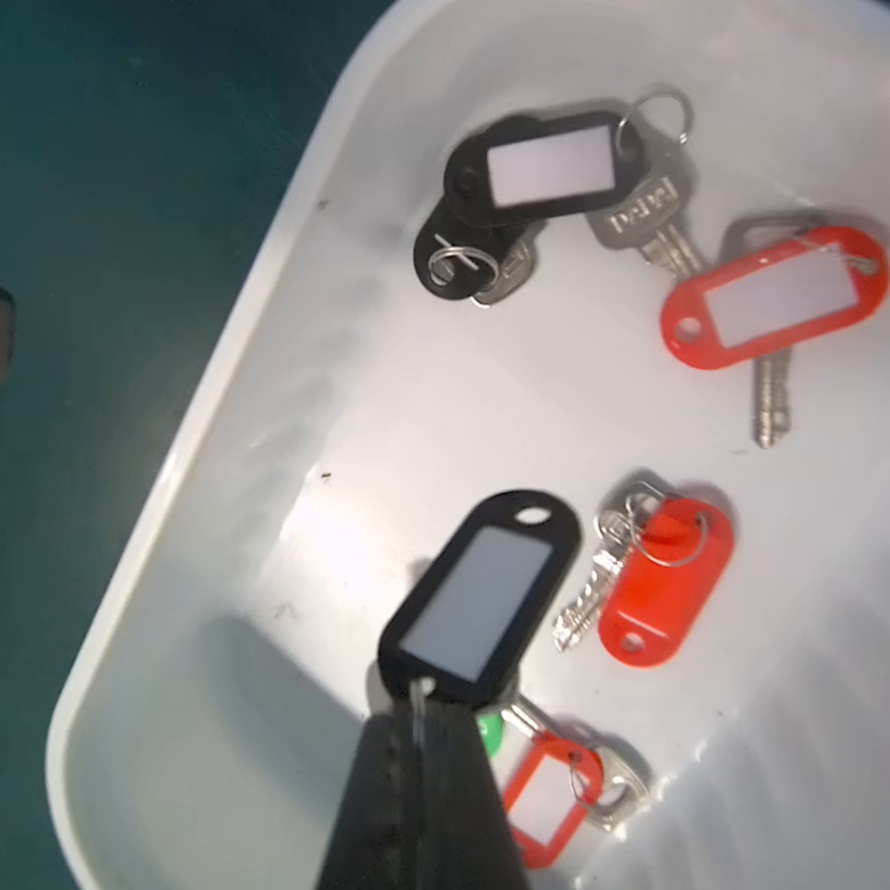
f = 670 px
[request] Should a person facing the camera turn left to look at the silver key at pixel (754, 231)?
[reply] Yes.
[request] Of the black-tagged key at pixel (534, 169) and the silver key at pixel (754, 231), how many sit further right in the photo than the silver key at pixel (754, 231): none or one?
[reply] None.
